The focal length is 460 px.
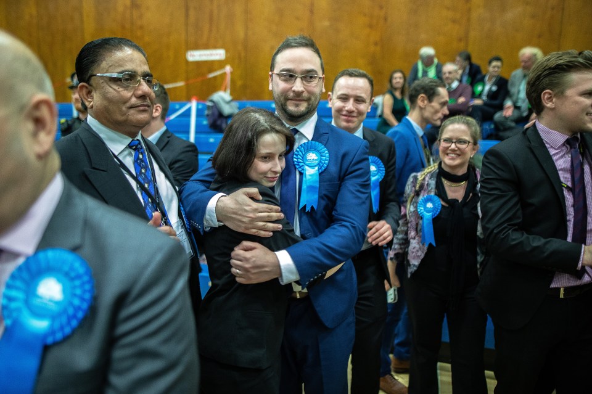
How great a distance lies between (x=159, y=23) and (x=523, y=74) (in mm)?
7095

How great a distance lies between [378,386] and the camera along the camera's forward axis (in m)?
2.33

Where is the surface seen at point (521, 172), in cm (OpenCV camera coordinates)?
(89, -9, 181)

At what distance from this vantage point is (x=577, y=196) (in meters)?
1.80

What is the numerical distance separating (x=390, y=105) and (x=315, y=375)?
4.86 m

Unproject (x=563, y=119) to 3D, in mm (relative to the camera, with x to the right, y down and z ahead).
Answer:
(1054, -306, 1799)

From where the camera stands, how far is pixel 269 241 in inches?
58.1

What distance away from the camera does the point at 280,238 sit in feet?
4.91

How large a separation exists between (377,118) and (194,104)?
2910 millimetres

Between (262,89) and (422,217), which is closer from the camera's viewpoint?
(422,217)

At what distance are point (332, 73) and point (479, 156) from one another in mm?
6635

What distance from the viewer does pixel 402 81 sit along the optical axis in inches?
260

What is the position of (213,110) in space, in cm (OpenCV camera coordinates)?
(-123, -130, 686)

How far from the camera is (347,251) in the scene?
5.12 feet

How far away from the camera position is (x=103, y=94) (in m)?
1.48

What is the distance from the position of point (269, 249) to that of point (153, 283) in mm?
754

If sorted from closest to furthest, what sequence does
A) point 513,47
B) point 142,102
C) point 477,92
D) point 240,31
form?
point 142,102
point 477,92
point 513,47
point 240,31

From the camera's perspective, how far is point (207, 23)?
9242 millimetres

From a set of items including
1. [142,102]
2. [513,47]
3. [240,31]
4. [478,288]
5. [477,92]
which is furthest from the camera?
[240,31]

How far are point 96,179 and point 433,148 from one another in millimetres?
2209

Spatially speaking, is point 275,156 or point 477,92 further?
point 477,92

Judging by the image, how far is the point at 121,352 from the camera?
2.31 ft

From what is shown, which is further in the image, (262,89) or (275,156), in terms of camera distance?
(262,89)
